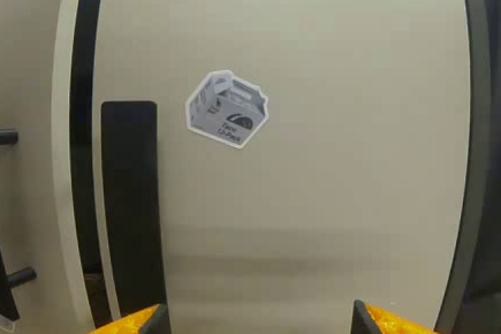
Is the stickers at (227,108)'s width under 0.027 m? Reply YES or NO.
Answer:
NO
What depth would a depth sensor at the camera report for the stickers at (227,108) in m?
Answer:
I'd estimate 0.202 m.
